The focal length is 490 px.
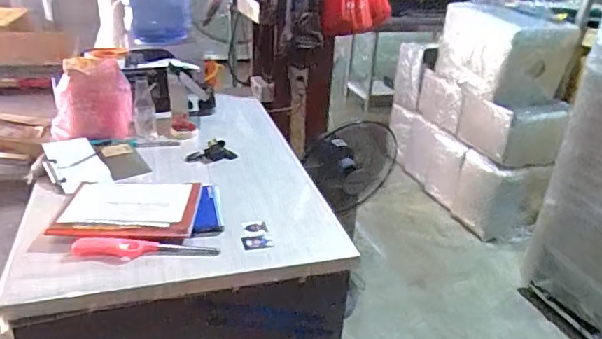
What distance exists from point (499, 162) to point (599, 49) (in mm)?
790

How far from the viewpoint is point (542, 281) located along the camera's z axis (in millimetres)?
2049

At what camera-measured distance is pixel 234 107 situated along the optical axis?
160.1 cm

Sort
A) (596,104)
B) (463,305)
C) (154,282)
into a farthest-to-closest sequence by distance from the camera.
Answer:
(463,305), (596,104), (154,282)

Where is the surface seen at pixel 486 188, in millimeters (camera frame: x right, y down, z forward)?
(901, 94, 2403)

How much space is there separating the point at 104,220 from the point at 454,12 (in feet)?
6.112

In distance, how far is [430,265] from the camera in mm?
2272

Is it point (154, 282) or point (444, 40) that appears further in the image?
point (444, 40)

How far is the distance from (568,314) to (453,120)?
1068 millimetres

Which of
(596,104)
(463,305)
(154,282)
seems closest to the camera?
(154,282)

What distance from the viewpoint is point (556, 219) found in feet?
6.237

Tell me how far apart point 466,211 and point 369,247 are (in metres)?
0.555

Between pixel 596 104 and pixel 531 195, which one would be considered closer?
pixel 596 104

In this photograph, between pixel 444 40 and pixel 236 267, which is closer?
pixel 236 267

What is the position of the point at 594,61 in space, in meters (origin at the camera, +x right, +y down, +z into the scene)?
(0.988, -0.361, 1.661)

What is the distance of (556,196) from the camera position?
1.898 m

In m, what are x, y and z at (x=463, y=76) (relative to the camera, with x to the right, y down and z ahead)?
(0.794, -0.452, 2.409)

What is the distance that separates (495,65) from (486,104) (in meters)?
0.184

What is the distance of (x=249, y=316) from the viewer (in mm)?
1021

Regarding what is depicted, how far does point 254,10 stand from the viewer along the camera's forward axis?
1.868 metres

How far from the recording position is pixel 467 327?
194.2cm

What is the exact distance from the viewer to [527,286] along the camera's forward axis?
2.112 m

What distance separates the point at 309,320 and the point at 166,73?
87.6cm
